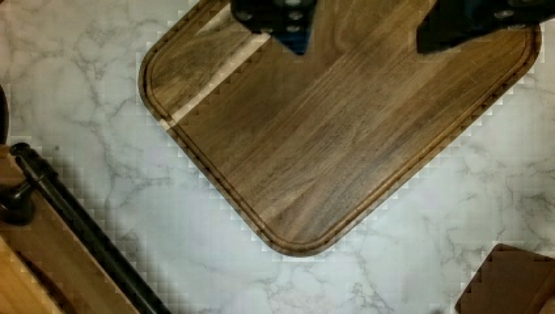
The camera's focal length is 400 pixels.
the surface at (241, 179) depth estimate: 45.4 centimetres
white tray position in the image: no white tray visible
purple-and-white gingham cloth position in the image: no purple-and-white gingham cloth in this image
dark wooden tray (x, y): (327, 138)
